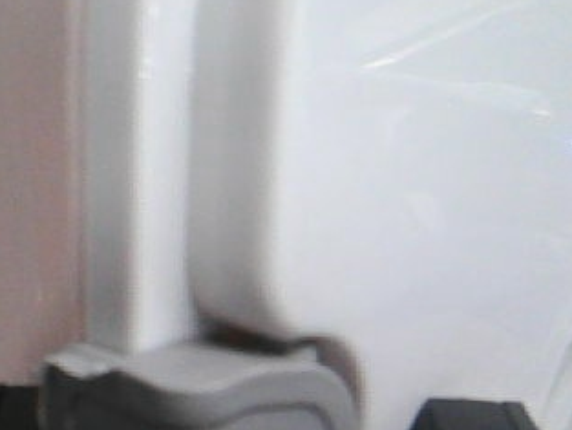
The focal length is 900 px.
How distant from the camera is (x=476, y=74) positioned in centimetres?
10.4

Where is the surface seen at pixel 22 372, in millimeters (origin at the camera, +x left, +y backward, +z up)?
(31, -103, -18)

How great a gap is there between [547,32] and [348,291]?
42 millimetres

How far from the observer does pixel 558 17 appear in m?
0.112

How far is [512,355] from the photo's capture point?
0.447 feet

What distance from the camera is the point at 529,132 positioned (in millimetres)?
117

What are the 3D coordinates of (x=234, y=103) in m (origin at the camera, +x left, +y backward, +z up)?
(0.005, -0.084, 0.010)

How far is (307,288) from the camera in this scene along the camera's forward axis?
0.300 feet

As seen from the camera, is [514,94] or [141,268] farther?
[514,94]

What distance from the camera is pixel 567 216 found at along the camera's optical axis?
135 mm

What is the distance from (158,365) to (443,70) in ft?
0.145

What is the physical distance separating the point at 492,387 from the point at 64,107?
79mm

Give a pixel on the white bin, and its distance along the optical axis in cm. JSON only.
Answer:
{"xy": [404, 138], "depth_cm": 9.8}

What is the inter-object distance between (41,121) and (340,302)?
0.036 m

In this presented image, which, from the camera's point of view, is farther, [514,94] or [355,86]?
[514,94]

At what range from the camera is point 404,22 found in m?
0.093

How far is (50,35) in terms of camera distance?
86mm
